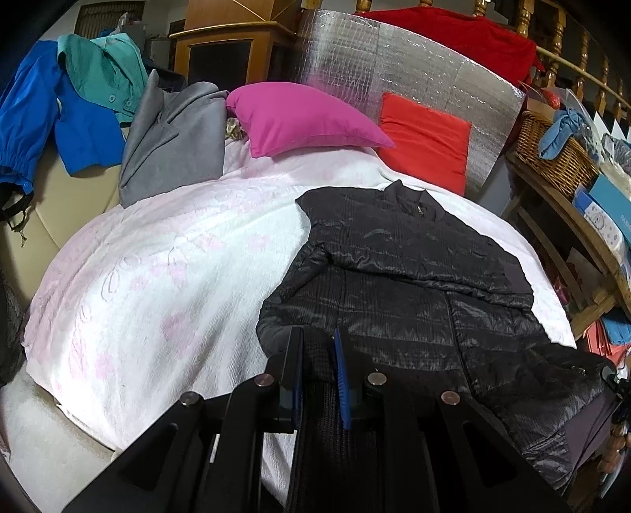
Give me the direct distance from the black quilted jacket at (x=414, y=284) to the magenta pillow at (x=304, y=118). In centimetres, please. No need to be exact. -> 39 centimetres.
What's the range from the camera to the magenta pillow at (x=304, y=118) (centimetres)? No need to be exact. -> 43 centimetres.
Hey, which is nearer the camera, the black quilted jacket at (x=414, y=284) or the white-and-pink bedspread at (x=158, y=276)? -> The white-and-pink bedspread.
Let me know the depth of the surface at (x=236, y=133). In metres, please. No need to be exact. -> 0.51 metres.
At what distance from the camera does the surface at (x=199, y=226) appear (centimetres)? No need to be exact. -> 36 centimetres.
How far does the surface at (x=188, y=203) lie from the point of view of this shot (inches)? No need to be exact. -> 16 inches.
